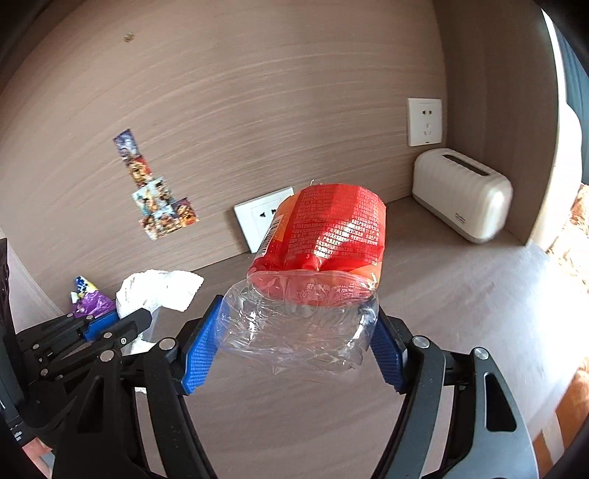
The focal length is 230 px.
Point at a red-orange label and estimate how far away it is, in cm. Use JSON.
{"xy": [331, 228], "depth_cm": 10.0}
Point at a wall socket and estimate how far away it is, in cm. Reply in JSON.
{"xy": [423, 122], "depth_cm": 29.8}
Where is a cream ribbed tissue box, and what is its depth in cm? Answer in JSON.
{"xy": [464, 192], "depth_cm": 24.9}
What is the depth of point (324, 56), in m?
0.215
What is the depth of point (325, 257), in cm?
9.3
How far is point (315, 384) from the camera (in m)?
0.185
